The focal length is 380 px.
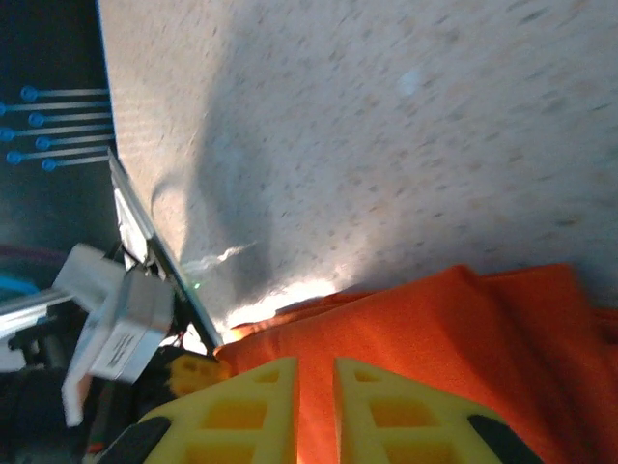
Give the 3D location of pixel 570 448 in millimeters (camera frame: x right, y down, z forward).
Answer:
(65, 53, 93)

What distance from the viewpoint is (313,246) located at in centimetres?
19.5

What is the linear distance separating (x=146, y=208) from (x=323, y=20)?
0.411 m

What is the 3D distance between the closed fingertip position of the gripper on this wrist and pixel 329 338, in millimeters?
63

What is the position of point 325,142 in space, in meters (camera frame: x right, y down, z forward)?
(0.007, -0.041, 0.166)

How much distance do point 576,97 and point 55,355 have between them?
430 millimetres

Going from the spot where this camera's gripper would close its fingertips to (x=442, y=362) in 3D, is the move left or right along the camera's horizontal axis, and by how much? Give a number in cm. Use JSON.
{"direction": "right", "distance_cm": 3.7}

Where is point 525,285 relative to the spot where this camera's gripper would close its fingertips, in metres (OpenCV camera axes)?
(0.054, -0.022, 0.003)

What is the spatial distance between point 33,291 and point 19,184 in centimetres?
21.7

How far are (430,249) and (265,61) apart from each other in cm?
12.5

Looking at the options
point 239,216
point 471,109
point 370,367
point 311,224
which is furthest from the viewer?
point 239,216

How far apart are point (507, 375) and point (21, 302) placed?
0.774 metres

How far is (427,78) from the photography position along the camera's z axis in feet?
0.390

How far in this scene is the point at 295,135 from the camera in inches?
7.19

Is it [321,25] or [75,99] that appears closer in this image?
[321,25]

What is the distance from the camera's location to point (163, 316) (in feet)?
0.593

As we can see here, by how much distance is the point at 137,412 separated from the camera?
0.663 feet

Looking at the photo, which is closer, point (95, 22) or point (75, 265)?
point (75, 265)

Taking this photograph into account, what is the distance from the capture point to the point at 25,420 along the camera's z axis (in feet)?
0.622

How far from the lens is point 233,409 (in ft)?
0.234

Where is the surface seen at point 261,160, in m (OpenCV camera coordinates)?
(-0.028, -0.043, 0.216)

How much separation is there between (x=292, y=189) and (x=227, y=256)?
0.396 feet

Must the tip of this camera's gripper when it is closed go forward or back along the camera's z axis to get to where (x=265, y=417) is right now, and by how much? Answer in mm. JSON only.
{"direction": "back", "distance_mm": 29}

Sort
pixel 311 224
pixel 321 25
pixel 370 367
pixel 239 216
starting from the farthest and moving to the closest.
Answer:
pixel 239 216 → pixel 311 224 → pixel 321 25 → pixel 370 367

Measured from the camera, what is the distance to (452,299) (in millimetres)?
106

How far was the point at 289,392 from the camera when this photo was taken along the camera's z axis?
72 mm

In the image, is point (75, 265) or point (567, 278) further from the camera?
point (75, 265)
